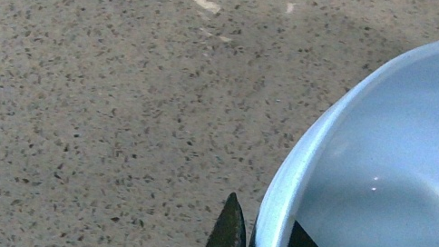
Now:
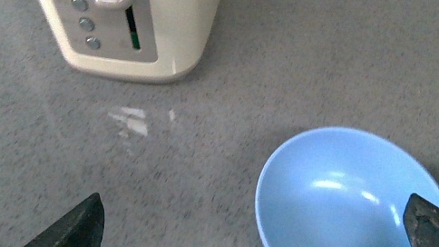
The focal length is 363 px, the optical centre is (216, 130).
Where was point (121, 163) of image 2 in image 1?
[219, 101]
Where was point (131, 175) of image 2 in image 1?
[237, 129]
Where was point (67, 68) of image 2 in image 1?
out of view
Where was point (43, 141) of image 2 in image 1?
[78, 34]
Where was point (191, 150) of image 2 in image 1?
hidden
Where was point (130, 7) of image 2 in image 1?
out of view
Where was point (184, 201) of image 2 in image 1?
hidden
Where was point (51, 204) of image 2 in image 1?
[88, 165]
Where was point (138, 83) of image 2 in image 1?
out of view
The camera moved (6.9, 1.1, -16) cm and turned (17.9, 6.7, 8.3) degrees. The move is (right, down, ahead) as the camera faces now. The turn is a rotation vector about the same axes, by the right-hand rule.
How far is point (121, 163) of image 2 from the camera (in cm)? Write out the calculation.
Match in image 1: (219, 101)
Lens distortion: small
With the camera's turn undone = (219, 101) rotated by (-17.9, -6.7, -8.3) degrees = (180, 219)
Parallax in x = 180 − 121 = 59 px
Pixels from centre = 180 − 216 = -36 px
Depth = (focal length × move right − pixels from centre × move ahead) / parallax = (363 × 6.9 − (-36) × (-16)) / 59 = (2504.7 − 576) / 59 = 1928.7 / 59 = 32.7 cm
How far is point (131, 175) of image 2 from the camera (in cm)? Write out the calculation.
Match in image 1: (237, 129)
Lens distortion: small
With the camera's turn undone = (237, 129) rotated by (-17.9, -6.7, -8.3) degrees = (202, 246)
Parallax in x = 202 − 131 = 71 px
Pixels from centre = 202 − 216 = -14 px
Depth = (focal length × move right − pixels from centre × move ahead) / parallax = (363 × 6.9 − (-14) × (-16)) / 71 = (2504.7 − 224) / 71 = 2280.7 / 71 = 32.1 cm
